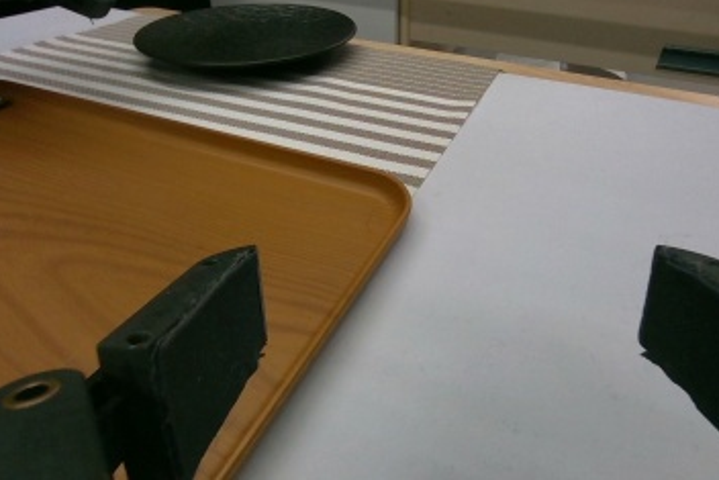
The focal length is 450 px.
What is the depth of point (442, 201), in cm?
25.9
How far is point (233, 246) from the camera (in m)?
0.217
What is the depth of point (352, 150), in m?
0.300
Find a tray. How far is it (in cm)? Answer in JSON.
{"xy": [121, 190], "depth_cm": 25.0}
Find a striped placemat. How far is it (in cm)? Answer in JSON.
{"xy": [374, 111], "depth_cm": 34.8}
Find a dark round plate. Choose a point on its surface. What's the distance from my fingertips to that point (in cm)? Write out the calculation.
Where the fingertips would meet: pixel (446, 260), depth: about 11.2 cm
Dark round plate: pixel (240, 35), depth: about 46.2 cm
Ahead = object depth - fingertip depth = 46.2 - 11.2 = 35.0 cm
Right of the fingertips: about -18.8 cm
Down from the fingertips: about -21.4 cm
Distance = sqrt(ahead^2 + right^2 + down^2) = sqrt(35.0^2 + (-18.8)^2 + (-21.4)^2) = 45.1 cm
